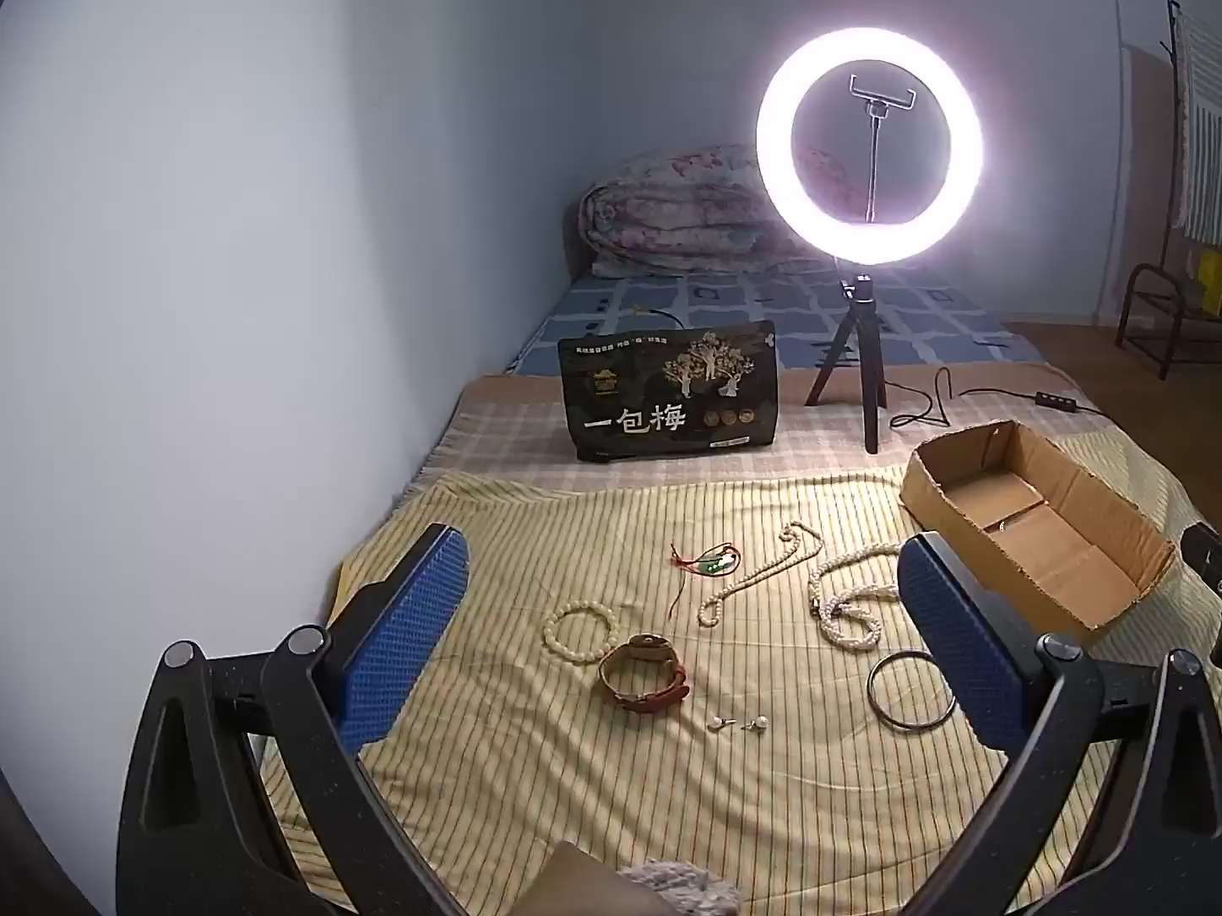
### Which has the lower depth value, the black snack bag at column 667, row 392 or the brown leather strap at column 643, row 684?
That's the brown leather strap.

### Looking at the black snack bag at column 667, row 392, how wide is it?
14.5cm

### Camera distance of the striped yellow sheet at column 549, row 781?
It's 25.7cm away.

### Please tell me how long the black snack bag at column 667, row 392 is.
My estimate is 23.9cm.

### Length of the straight line joining the brown leather strap at column 643, row 684 and the striped yellow sheet at column 549, row 781?
Straight line: 10.3cm.

